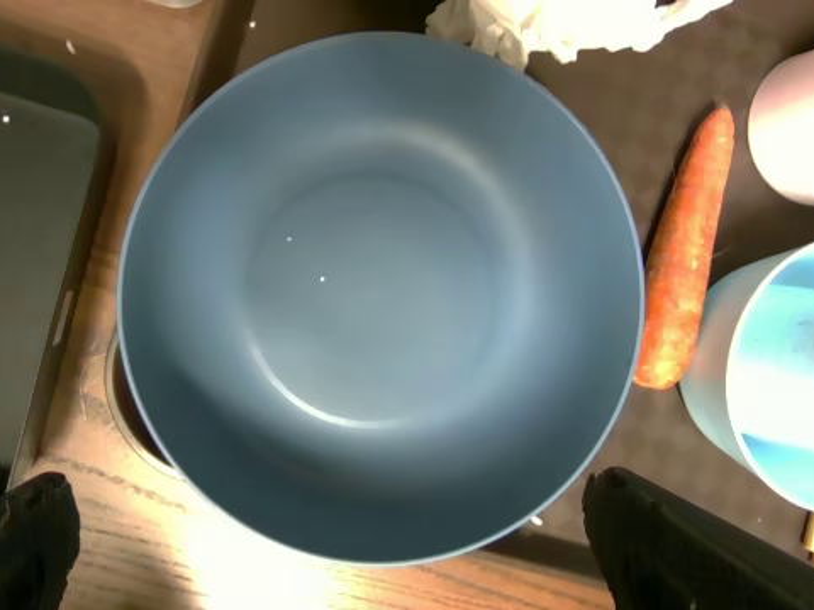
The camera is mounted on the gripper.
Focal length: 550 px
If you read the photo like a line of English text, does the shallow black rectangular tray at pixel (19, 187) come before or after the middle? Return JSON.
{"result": "before"}
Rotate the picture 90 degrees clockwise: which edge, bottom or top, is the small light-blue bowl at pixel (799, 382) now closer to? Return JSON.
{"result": "bottom"}
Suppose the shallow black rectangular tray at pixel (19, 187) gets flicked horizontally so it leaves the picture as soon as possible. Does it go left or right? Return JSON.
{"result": "left"}
